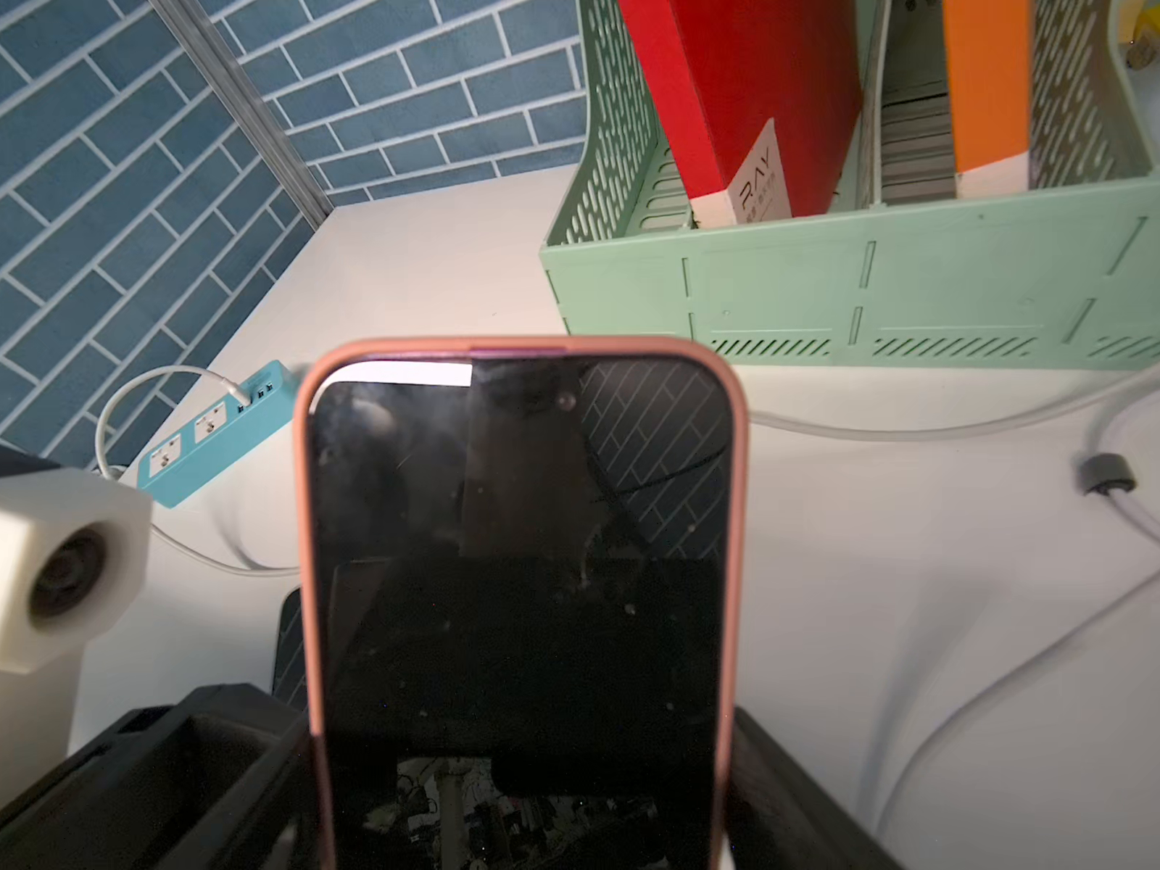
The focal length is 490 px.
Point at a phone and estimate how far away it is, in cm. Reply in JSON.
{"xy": [474, 765], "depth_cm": 8.5}
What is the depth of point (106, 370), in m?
0.553
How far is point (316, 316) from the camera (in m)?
0.548
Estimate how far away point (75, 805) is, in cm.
9.3
